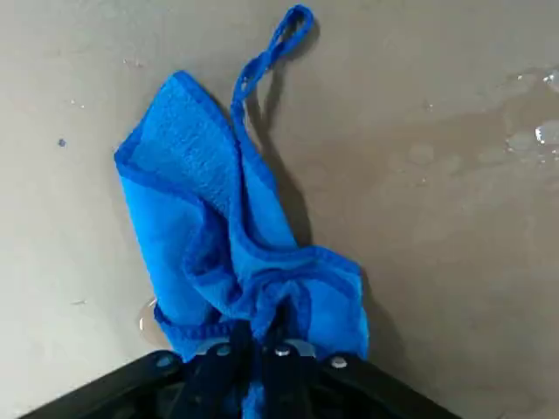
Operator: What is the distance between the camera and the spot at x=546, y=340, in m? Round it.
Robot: 0.16
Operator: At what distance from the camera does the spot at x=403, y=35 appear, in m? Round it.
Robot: 0.13
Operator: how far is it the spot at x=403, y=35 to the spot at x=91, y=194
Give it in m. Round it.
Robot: 0.14
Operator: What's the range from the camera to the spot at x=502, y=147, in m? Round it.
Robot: 0.13
